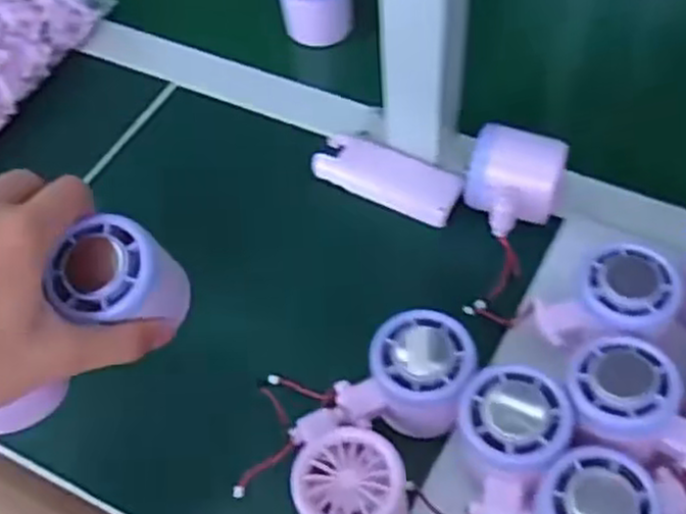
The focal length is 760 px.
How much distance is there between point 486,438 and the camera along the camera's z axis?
368 millimetres

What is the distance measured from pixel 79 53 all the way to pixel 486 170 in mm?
355

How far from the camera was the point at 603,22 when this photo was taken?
34.42 inches

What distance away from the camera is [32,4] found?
612 millimetres

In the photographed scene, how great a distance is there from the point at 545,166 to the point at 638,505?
216 mm

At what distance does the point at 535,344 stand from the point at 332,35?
345mm

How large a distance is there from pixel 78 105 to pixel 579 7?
0.567 m

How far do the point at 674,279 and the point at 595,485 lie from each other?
0.415 ft

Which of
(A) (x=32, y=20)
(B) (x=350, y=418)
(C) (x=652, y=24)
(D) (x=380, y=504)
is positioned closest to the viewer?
(D) (x=380, y=504)

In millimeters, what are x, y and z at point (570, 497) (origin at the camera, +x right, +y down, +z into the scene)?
(106, 112, 347)

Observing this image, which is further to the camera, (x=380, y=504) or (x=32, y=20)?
(x=32, y=20)

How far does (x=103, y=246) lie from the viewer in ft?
1.212

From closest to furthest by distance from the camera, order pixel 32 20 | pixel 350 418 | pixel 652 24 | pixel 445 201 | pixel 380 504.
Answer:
1. pixel 380 504
2. pixel 350 418
3. pixel 445 201
4. pixel 32 20
5. pixel 652 24

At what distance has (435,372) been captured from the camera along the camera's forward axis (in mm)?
397

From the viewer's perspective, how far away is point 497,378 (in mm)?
385

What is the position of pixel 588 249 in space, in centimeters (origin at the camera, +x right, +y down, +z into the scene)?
(15.7, -0.4, 48.1)

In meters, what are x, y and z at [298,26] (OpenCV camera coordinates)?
(-0.036, -0.189, 0.642)

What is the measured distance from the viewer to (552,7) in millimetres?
889

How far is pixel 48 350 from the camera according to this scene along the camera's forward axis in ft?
1.071

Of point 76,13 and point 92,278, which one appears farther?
point 76,13

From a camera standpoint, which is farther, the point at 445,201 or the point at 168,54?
the point at 168,54

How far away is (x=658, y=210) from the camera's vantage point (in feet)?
1.606

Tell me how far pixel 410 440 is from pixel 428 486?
34mm
